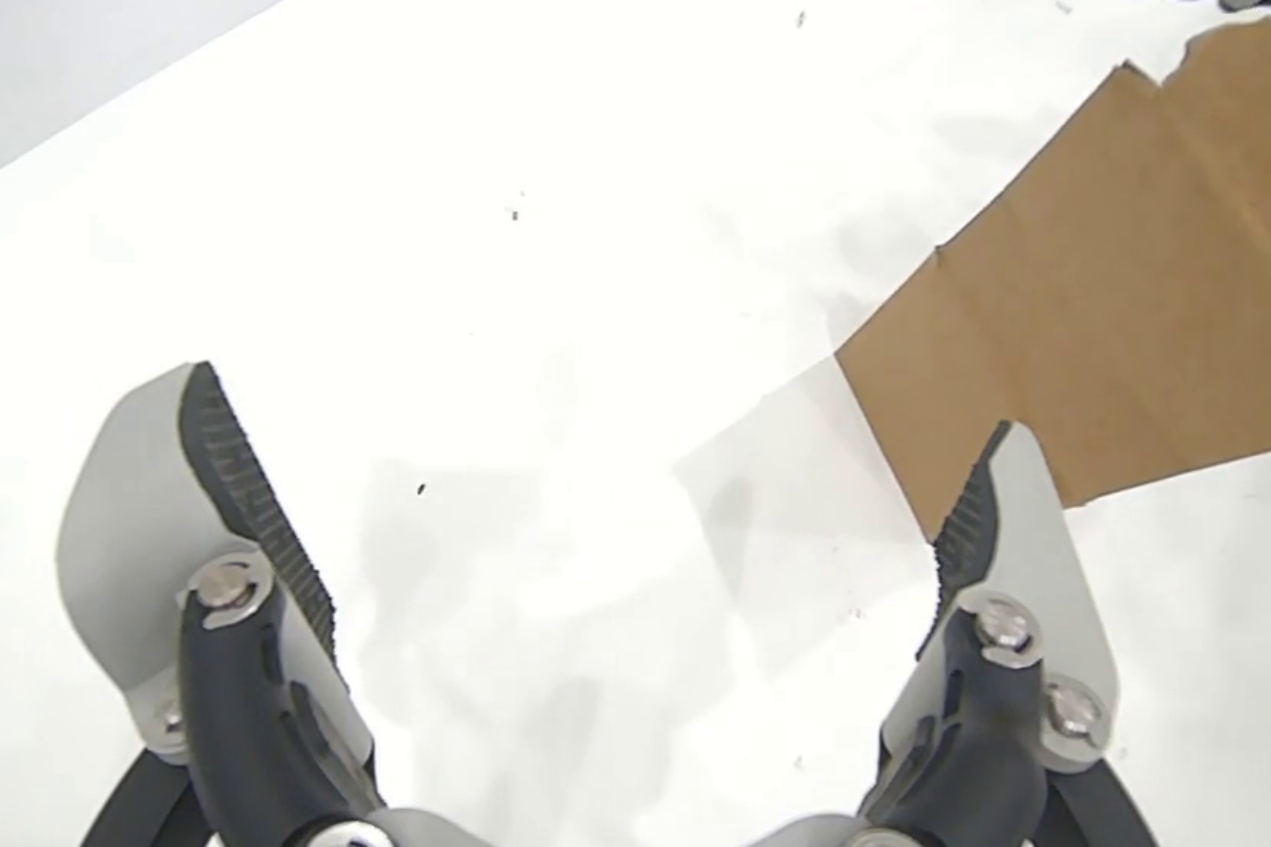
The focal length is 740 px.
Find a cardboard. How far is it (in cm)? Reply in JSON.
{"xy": [1208, 278], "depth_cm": 14.3}
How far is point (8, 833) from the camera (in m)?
0.192
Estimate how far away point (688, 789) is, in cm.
22.7
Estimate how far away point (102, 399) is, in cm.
23.6
